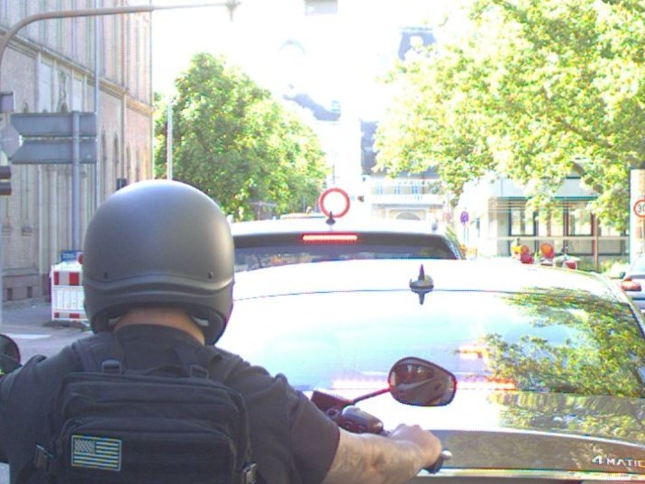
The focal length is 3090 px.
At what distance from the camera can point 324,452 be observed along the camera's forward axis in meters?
5.10

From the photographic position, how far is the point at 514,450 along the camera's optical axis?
7940 mm

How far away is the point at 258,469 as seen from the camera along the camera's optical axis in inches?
193

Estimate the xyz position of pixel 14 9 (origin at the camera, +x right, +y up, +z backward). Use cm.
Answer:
(-631, 473, -6375)

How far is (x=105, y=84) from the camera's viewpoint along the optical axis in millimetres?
79485

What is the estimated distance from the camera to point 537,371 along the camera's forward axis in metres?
8.72

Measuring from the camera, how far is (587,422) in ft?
26.6

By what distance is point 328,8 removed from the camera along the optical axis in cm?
5187

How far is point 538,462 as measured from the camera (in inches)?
313

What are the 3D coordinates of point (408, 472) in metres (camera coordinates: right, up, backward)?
(0.15, -0.41, -5.45)

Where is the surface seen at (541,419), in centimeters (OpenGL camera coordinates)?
(58, -46, -809)

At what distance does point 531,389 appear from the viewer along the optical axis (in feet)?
28.0
